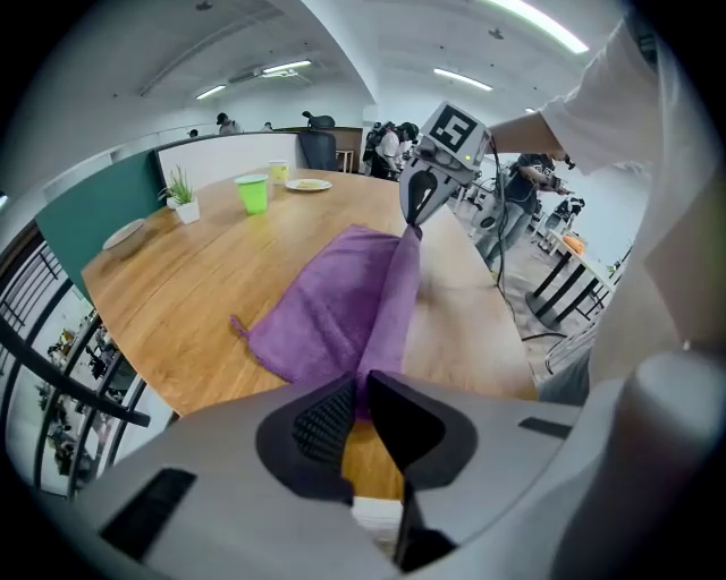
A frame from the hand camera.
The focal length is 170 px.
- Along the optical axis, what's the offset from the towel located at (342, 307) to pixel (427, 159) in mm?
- 41 mm
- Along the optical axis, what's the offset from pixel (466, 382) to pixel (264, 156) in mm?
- 651 mm
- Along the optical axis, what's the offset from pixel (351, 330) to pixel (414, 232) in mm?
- 111 mm
